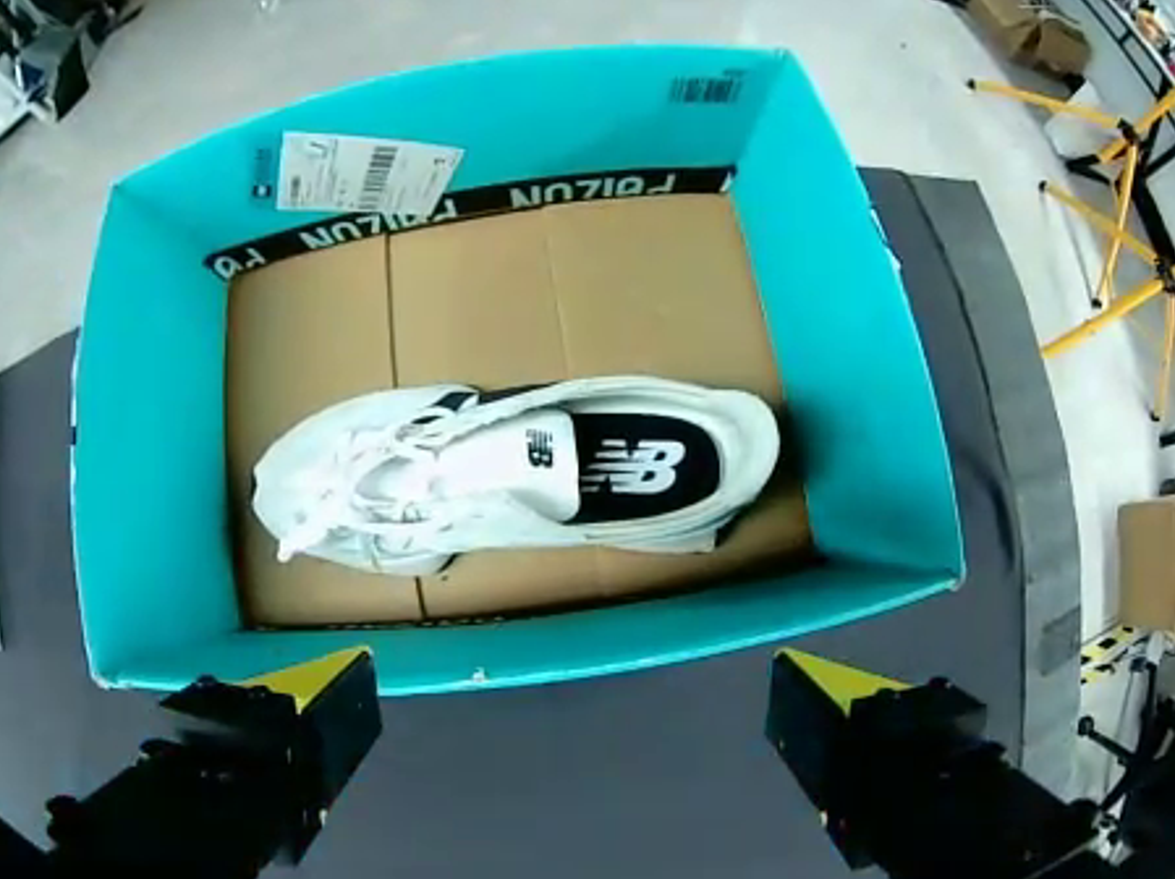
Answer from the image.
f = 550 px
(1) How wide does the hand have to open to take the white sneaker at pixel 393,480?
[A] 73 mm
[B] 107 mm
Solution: A
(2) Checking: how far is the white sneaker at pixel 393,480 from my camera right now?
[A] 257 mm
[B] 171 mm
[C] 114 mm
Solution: A
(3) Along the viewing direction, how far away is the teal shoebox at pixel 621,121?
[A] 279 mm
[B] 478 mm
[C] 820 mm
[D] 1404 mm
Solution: A
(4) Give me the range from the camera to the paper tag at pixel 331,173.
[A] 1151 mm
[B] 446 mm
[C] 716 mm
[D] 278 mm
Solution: D
